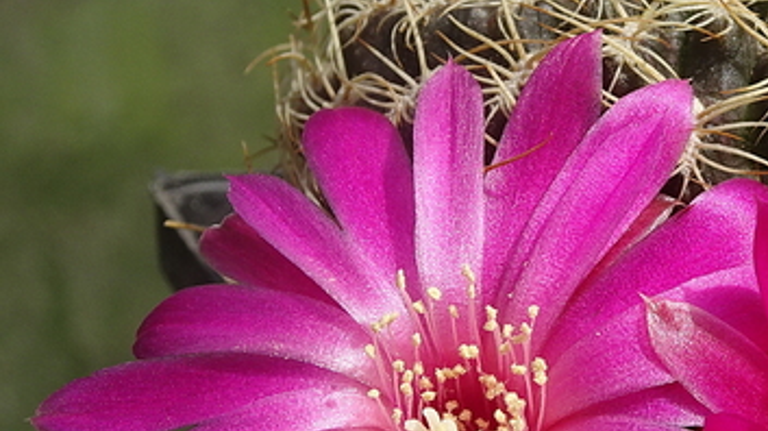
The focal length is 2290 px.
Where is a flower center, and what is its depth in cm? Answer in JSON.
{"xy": [460, 390], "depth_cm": 13.3}
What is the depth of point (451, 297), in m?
0.131
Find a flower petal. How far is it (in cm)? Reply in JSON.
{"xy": [172, 395], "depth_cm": 12.6}
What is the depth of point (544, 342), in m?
0.130
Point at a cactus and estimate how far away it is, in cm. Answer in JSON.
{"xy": [736, 11], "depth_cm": 13.8}
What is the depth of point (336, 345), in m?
0.130
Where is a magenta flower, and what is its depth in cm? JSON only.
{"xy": [440, 427], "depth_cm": 12.5}
